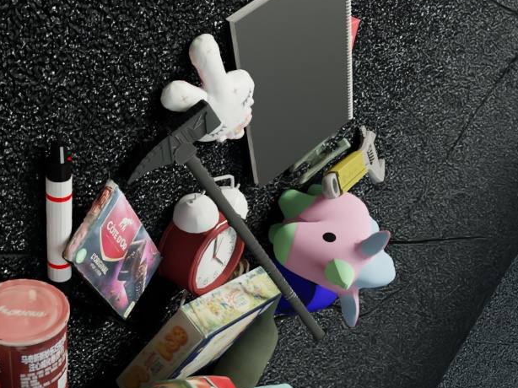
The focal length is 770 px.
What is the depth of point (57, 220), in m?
0.597
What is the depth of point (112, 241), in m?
0.674
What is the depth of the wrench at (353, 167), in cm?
97.9
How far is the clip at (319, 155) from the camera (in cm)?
91.3
